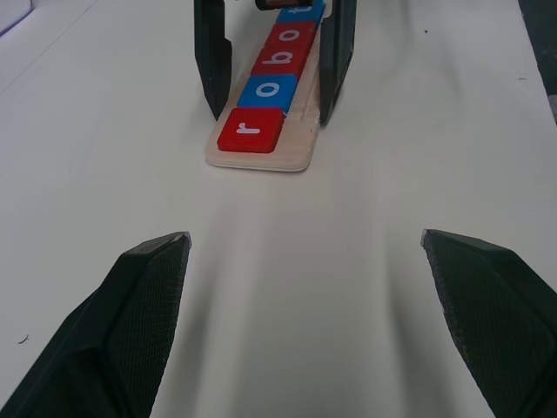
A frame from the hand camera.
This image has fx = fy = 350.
Looking at this photo, what's the depth of the point at (307, 172)? Roughly is fine.
191 mm.
From where this photo was taken, how far away is the point at (288, 193)? Roughly is fine.
186 mm.
How far is the point at (458, 322) from me, looking through this camera? Roughly is fine.
85 mm.
Can you tell me which is farther away, the point at (308, 208) or the point at (378, 304)?
The point at (308, 208).
What's the spatial distance between the point at (78, 353) and the point at (308, 208)? Roughly is fine.
133 mm.
Looking at this photo, is the point at (390, 72) farther from the camera than the point at (78, 353)?
Yes.
